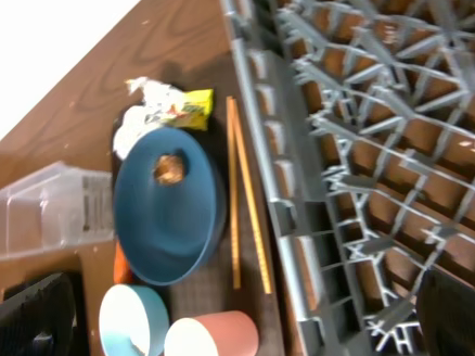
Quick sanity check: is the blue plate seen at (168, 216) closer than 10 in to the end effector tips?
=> no
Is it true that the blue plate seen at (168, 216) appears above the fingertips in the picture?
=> yes
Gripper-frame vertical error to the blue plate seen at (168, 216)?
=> 7.8 in down
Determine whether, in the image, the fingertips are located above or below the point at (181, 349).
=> above
